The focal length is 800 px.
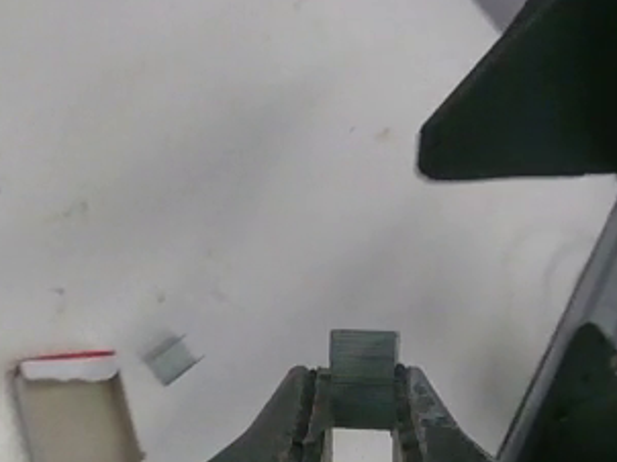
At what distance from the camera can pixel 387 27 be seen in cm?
54.6

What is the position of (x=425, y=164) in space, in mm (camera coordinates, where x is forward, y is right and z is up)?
(196, 29, 16)

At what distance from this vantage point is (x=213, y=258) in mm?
377

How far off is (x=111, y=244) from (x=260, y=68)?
0.501ft

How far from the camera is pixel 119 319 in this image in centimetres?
33.6

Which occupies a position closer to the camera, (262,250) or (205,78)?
(262,250)

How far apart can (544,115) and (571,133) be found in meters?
0.01

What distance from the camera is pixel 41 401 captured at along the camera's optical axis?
30.1cm

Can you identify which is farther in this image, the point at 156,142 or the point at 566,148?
the point at 156,142

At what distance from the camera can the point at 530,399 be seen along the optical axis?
46.0cm

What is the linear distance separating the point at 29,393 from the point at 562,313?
349 mm

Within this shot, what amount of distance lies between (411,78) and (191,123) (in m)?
0.19

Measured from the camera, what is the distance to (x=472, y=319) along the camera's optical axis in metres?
0.46

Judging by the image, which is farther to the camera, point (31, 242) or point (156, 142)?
point (156, 142)

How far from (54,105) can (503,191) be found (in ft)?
0.99

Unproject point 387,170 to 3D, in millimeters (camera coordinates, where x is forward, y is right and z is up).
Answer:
(479, 47, 35)

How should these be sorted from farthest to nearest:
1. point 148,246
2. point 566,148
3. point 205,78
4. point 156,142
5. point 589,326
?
point 589,326 > point 205,78 > point 156,142 > point 148,246 > point 566,148

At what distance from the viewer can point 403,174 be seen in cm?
48.6

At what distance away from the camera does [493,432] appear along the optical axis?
43.2cm

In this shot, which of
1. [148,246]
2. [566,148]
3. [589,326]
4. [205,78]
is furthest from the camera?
[589,326]

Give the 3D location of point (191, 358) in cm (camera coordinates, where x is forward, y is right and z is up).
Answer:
(34.6, -5.0, -5.5)

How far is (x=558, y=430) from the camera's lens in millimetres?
440

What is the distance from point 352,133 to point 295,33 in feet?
0.23
